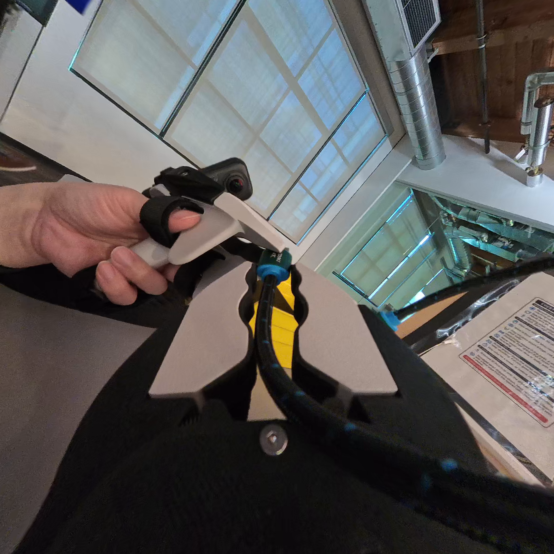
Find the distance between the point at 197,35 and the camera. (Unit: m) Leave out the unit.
2.019
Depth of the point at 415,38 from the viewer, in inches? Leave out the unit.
75.0
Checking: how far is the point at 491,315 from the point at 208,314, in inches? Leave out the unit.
21.6
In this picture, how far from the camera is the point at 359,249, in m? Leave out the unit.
4.589
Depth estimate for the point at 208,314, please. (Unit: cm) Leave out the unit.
9.0
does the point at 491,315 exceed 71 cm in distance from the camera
No.
